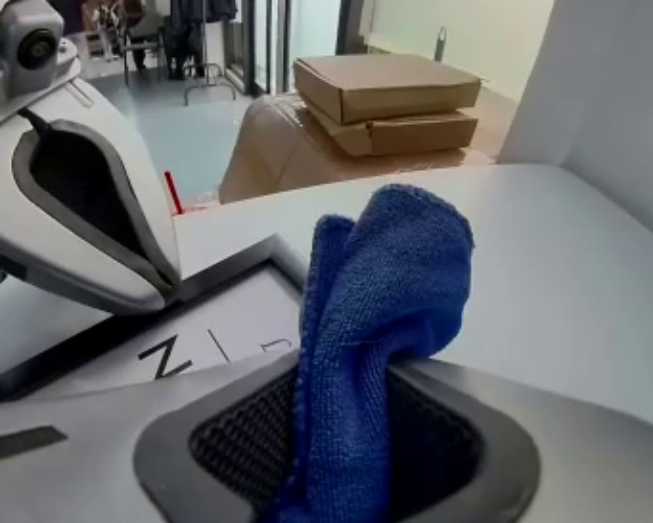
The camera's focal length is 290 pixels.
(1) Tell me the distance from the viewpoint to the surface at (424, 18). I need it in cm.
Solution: I'd estimate 69.8 cm.
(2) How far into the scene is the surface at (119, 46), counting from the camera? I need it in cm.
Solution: Its depth is about 237.9 cm.
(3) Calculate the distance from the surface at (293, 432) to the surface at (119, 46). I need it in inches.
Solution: Roughly 162.7 in in a straight line.
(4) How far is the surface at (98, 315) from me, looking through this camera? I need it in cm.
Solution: I'd estimate 12.9 cm.
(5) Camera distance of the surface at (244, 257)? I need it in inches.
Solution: Estimated at 6.3 in.
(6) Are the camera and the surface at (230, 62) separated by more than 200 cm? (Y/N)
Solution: Y
